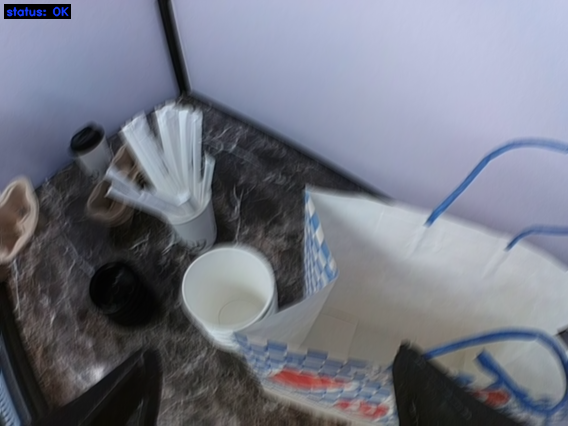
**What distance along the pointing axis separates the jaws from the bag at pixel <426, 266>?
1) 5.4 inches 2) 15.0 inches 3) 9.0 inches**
1

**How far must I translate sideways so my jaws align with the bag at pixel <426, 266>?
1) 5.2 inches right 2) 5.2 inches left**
1

